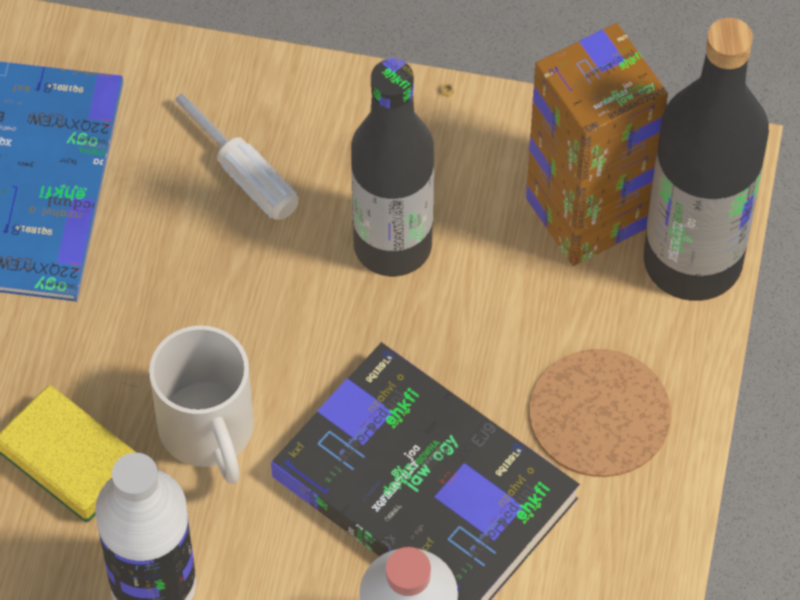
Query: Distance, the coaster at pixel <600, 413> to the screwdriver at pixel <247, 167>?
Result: about 0.33 m
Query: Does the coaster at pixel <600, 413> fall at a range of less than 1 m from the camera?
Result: no
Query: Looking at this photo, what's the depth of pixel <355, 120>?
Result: about 2.44 m
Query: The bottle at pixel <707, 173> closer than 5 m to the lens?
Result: yes
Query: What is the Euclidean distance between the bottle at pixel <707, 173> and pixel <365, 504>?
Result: about 0.34 m
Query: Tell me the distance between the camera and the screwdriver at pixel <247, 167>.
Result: about 2.39 m
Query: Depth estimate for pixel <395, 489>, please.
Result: about 2.26 m
